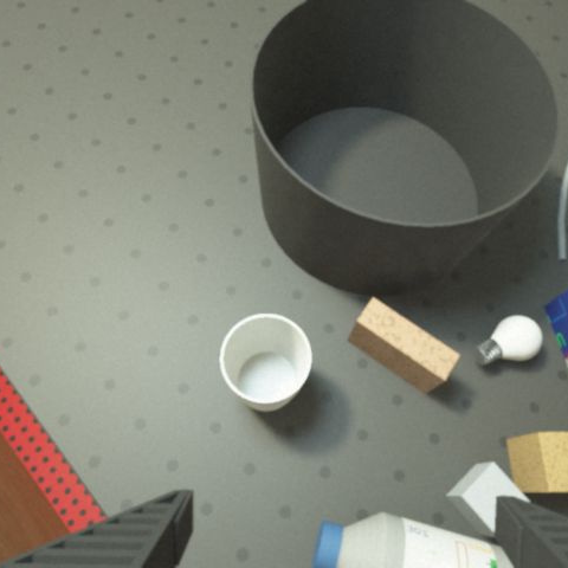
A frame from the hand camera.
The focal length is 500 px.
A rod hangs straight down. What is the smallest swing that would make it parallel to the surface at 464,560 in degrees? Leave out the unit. 57
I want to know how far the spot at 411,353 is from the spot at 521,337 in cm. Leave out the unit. 9.8
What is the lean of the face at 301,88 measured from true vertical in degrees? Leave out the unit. 3
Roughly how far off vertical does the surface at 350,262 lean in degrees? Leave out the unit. 3
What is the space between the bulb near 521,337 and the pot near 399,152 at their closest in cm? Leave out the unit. 6.0
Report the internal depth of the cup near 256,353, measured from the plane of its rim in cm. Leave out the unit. 7.3
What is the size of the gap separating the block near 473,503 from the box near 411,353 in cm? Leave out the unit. 6.4
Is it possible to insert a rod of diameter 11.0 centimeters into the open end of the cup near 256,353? no
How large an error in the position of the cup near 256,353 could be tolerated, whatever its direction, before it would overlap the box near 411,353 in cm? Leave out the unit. 4.5
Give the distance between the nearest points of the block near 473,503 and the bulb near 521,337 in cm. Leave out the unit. 7.5
